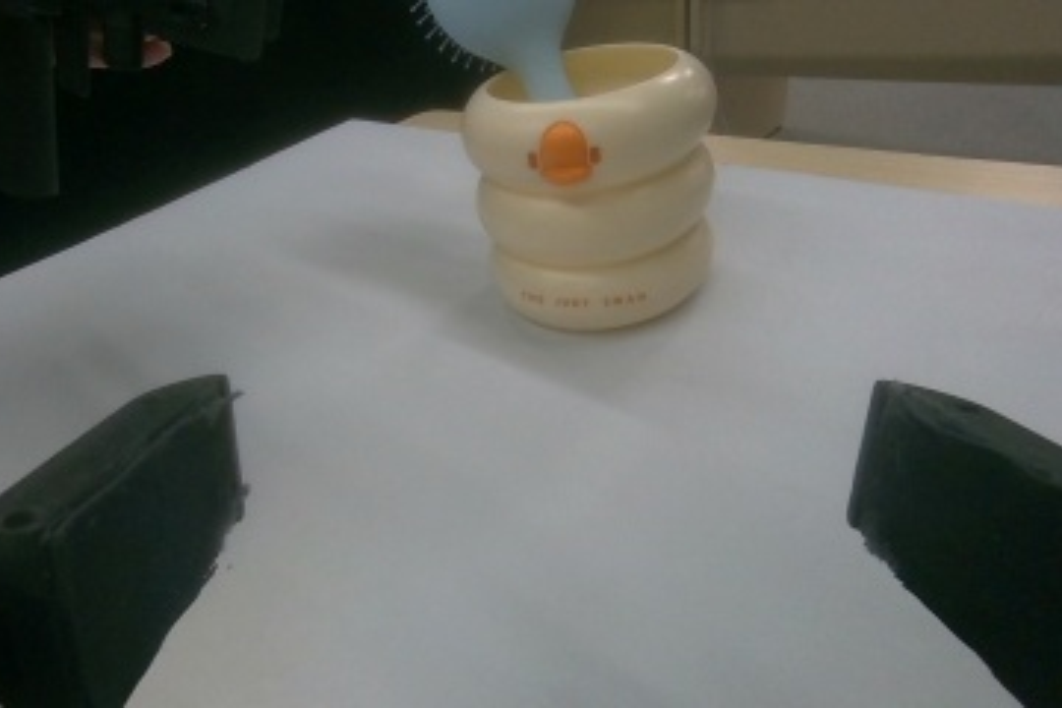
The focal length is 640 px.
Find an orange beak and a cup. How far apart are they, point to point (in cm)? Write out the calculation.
Orange beak: pixel (561, 148), depth ≈ 22.7 cm
Cup: pixel (591, 190), depth ≈ 23.9 cm
Offset across the image ≈ 1.7 cm
Depth offset = 23.9 - 22.7 = 1.2 cm
Straight-line distance = sqrt(offset across the image^2 + depth offset^2) = sqrt(1.7^2 + 1.2^2) = 2.1 cm
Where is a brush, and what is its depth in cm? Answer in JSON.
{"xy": [517, 36], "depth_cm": 25.3}
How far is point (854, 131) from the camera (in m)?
2.027
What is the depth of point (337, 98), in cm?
82.4
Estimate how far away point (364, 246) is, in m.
0.403
